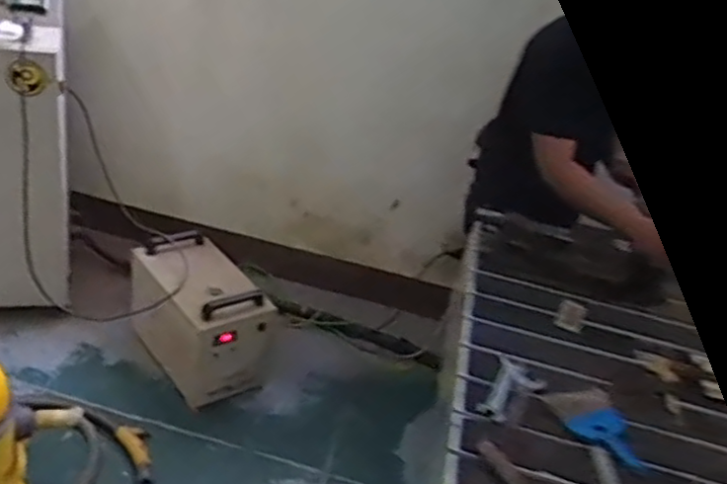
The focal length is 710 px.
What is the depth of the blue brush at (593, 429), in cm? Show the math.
Edge pixels: (540, 396), (646, 470)
Physical span parallel to the image plane ≈ 22.7 cm
Span in the image = √((646 - 540)² + (470 - 396)²) = 129 px
Distance from the camera = focal length × physical span / span in the image = 710 × 22.7 / 129 = 124.9 cm
